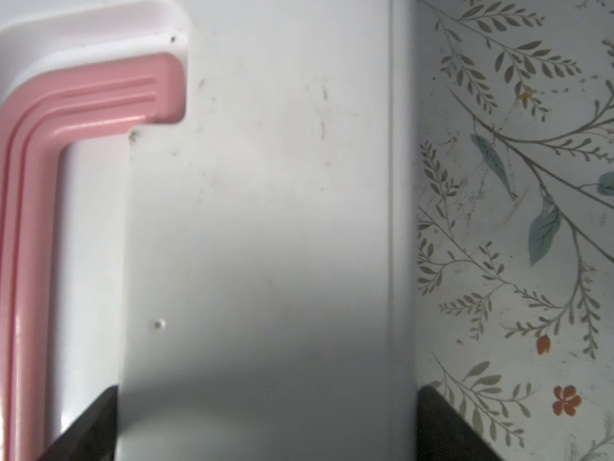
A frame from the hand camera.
Question: What's the camera's distance to the spot at 303,433? No need to be exact. Say it as you would aloud.
Answer: eighty-one millimetres

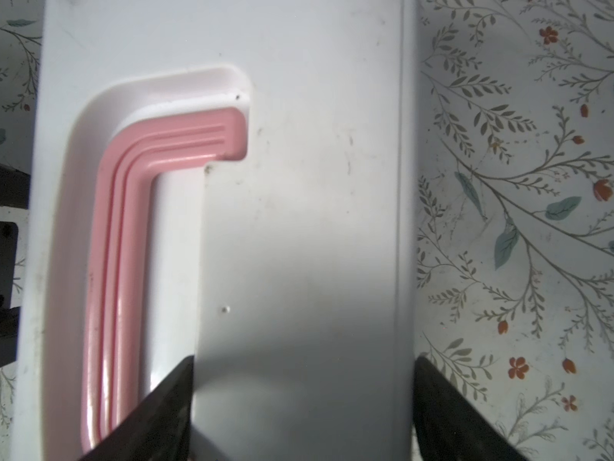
Question: What's the camera's distance to the spot at 367,88? No need to be exact. Say it as you would aloud.
Answer: eighty-two millimetres

